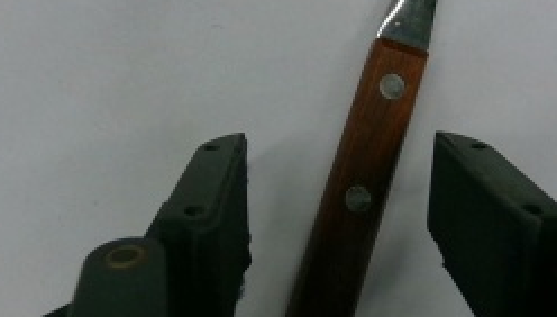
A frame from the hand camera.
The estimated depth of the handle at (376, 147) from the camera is 9.8cm.
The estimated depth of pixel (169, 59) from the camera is 12.3cm.
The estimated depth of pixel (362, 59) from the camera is 11.9cm.
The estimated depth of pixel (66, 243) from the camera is 12.8cm.
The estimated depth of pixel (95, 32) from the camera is 12.3cm.
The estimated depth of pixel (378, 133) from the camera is 9.8cm.
